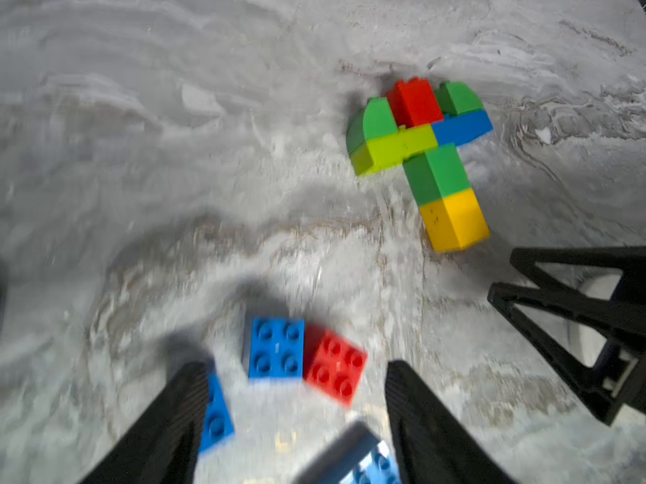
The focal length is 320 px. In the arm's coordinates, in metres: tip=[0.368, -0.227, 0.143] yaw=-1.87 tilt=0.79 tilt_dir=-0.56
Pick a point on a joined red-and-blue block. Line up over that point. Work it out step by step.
Joined red-and-blue block: pixel (275, 343)
Where the gripper would land: (257, 344)
Error right in the image ≈ 0.011 m
Error up in the image ≈ -0.001 m
Image right, in the arm's axes = (cos(yaw), sin(yaw)) = (cos(-1.87), sin(-1.87)) = (-0.295, -0.956)
Image up, in the arm's axes = (-sin(yaw), cos(yaw)) = (0.956, -0.295)
Move = error right · image right + error up · image up = 0.011 · (-0.295, -0.956) + (-0.001) · (0.956, -0.295) = (-0.004, -0.010) m
Goal = tip + move = (0.368, -0.227) + (-0.004, -0.010) = (0.364, -0.237) m
Distance to move = √((-0.004)² + (-0.010)²) = 0.011 m
Lined up before the move (within 0.02 m)? 0.011 < 0.02, so yes
